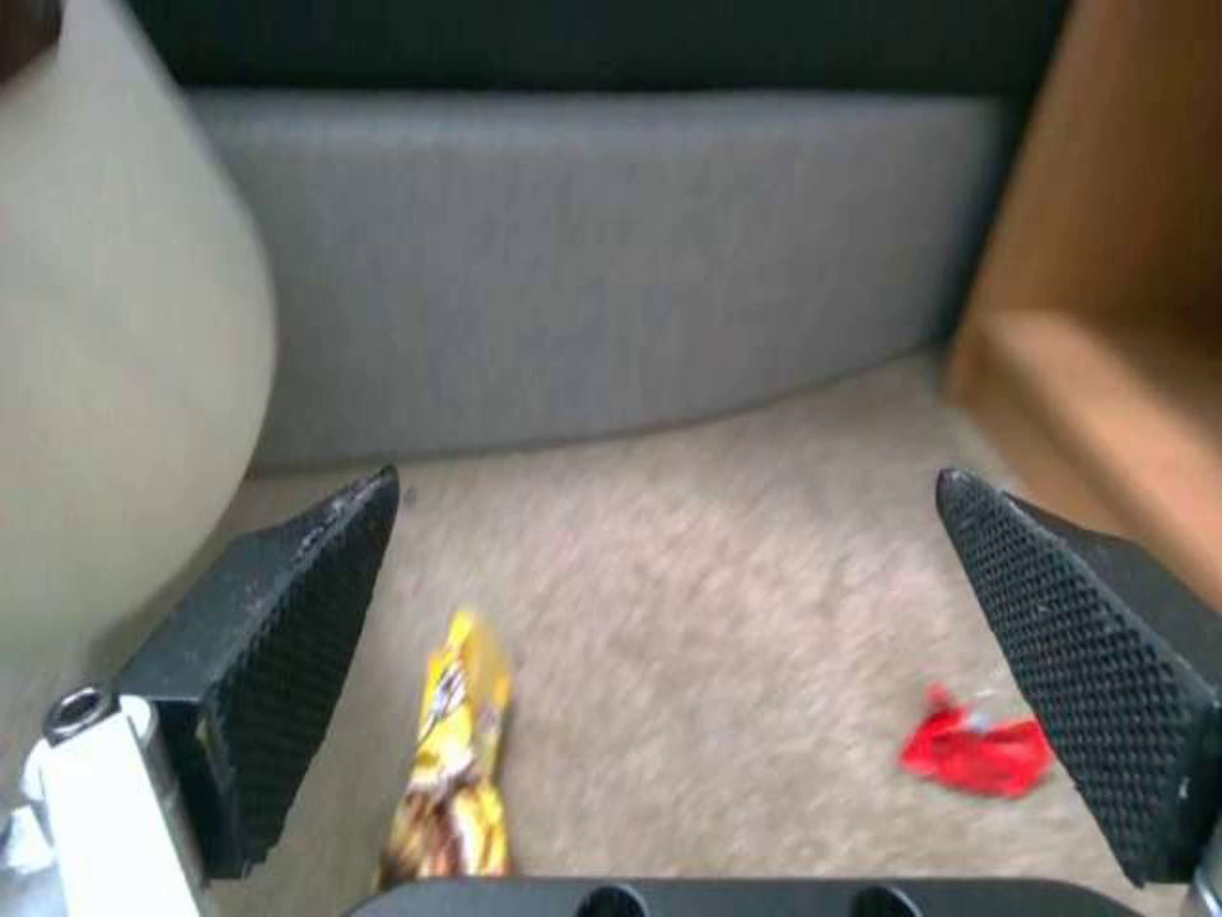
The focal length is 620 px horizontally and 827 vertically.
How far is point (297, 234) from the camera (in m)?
0.330
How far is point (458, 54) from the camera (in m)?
0.341
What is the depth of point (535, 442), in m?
0.453
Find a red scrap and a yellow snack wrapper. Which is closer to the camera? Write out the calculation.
Red scrap: at (976, 750), depth ~ 35.7 cm
Yellow snack wrapper: at (456, 763), depth ~ 29.0 cm
Compare the depths: 29.0 < 35.7
Answer: yellow snack wrapper
